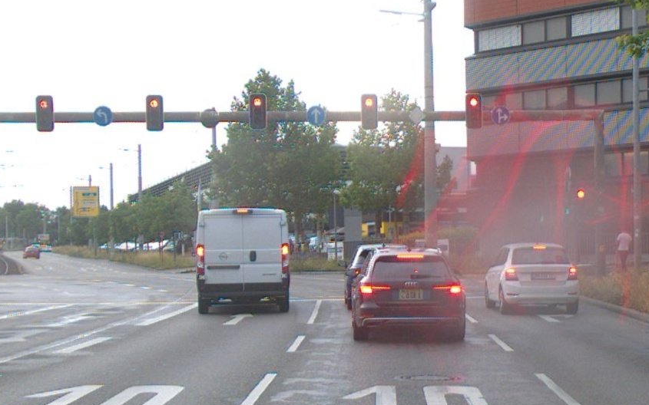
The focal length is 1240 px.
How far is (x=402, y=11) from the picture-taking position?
5344 centimetres

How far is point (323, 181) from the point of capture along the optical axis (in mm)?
69822

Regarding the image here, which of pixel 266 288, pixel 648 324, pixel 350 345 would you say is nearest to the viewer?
pixel 350 345

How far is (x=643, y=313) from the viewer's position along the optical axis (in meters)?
23.9

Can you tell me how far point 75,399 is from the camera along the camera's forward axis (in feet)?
40.2

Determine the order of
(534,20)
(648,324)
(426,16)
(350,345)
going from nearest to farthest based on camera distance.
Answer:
(350,345) → (648,324) → (426,16) → (534,20)

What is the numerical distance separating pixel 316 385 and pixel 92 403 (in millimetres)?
2441

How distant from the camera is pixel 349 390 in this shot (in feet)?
42.1

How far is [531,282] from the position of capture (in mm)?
25569

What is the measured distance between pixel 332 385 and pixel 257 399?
1302 millimetres

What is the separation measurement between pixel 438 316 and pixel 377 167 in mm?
43237

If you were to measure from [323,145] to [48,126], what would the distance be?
108ft

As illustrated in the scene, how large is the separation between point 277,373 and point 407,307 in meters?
4.84

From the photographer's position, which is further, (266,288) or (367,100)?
(367,100)

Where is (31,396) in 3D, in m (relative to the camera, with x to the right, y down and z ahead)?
(-2.85, 1.81, 12.47)

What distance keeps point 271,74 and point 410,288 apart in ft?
175

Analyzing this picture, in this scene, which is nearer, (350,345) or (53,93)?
(350,345)

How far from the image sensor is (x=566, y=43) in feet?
237

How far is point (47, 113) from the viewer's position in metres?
38.8

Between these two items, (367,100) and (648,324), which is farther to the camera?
(367,100)

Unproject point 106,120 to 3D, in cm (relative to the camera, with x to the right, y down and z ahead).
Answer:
(-662, -236, 3901)

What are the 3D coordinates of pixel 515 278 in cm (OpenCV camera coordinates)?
(398, 151, 2561)

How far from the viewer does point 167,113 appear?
1533 inches
